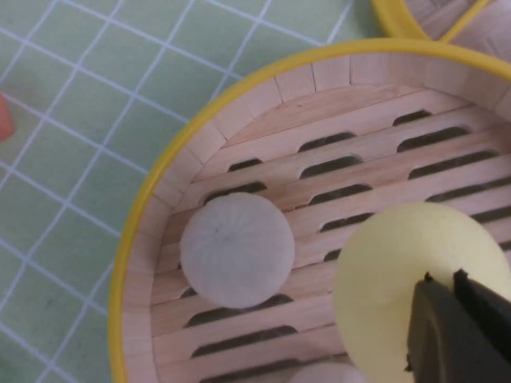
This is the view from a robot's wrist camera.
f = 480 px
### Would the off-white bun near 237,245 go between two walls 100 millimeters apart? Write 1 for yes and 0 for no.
1

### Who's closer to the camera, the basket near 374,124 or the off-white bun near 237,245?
The off-white bun.

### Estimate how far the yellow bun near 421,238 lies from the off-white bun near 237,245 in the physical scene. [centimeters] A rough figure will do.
10 centimeters.

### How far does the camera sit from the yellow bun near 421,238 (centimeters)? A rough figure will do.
12 centimeters.

